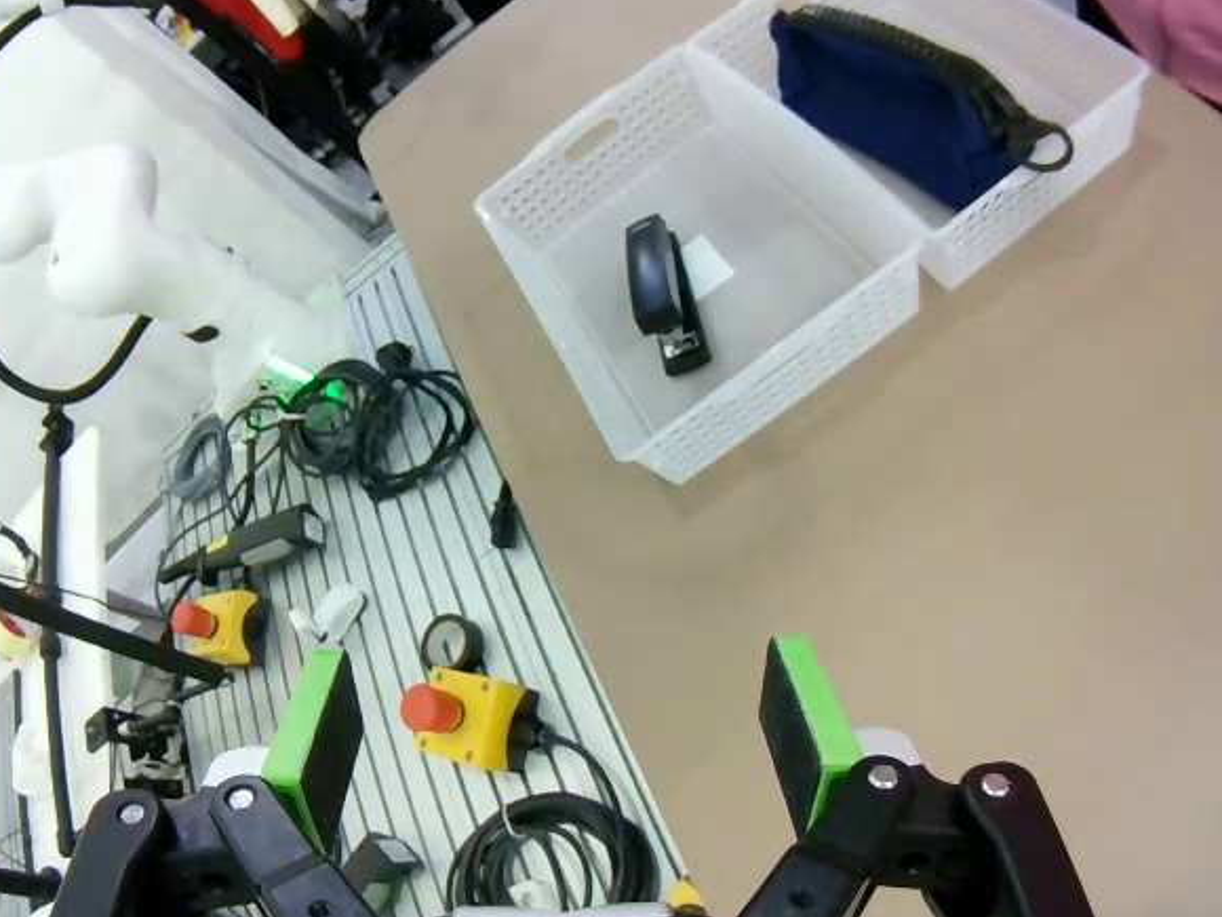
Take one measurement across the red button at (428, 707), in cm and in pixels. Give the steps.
Real span ≈ 4.8 cm
Endpoints: (401, 707), (462, 707)
Apparent span = 462 - 401 = 61 px
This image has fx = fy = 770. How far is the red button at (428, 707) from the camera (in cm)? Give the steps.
Depth = focal length · real span / apparent span = 770 · 4.8 / 61 = 60.6 cm
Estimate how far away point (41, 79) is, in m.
1.345
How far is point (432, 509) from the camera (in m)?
0.776
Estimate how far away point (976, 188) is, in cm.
41.2
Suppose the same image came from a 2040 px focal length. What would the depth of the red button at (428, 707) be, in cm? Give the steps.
Depth = focal length · real span / apparent span = 2040 · 4.8 / 61 = 160.5 cm
